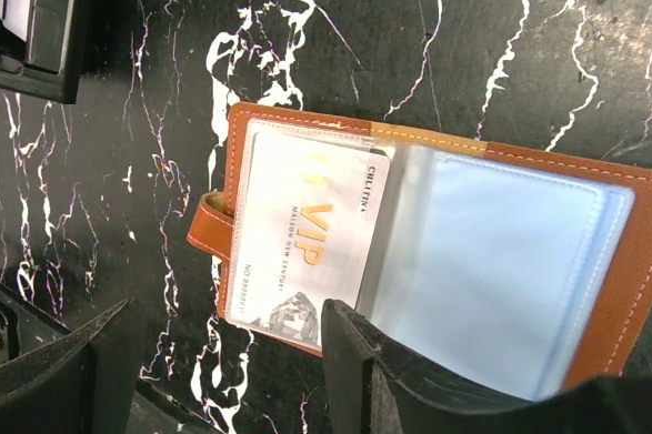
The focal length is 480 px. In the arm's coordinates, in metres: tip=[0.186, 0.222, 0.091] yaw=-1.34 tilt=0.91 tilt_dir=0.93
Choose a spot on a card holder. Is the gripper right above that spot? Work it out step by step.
Card holder: pixel (622, 208)
Spot straight below the gripper: (331, 269)
Error right in the image ~ 0.092 m
Error up in the image ~ 0.033 m
Image right, in the arm's axes = (cos(yaw), sin(yaw)) = (cos(-1.34), sin(-1.34)) = (0.229, -0.973)
Image up, in the arm's axes = (-sin(yaw), cos(yaw)) = (0.973, 0.229)
Move = error right * image right + error up * image up = 0.092 * (0.229, -0.973) + 0.033 * (0.973, 0.229) = (0.053, -0.082) m
Target = tip + move = (0.186, 0.222) + (0.053, -0.082) = (0.239, 0.140) m
Distance to move = sqrt(0.053**2 + (-0.082)**2) = 0.098 m
Lined up (within 0.02 m)? 0.098 >= 0.02, so no
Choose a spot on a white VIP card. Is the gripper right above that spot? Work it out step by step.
White VIP card: pixel (311, 189)
Spot straight below the gripper: (331, 269)
Error right in the image ~ -0.007 m
Error up in the image ~ 0.032 m
Image right, in the arm's axes = (cos(yaw), sin(yaw)) = (cos(-1.34), sin(-1.34)) = (0.229, -0.973)
Image up, in the arm's axes = (-sin(yaw), cos(yaw)) = (0.973, 0.229)
Move = error right * image right + error up * image up = -0.007 * (0.229, -0.973) + 0.032 * (0.973, 0.229) = (0.030, 0.014) m
Target = tip + move = (0.186, 0.222) + (0.030, 0.014) = (0.216, 0.236) m
Distance to move = sqrt(0.030**2 + 0.014**2) = 0.033 m
Lined up (within 0.02 m)? 0.033 >= 0.02, so no
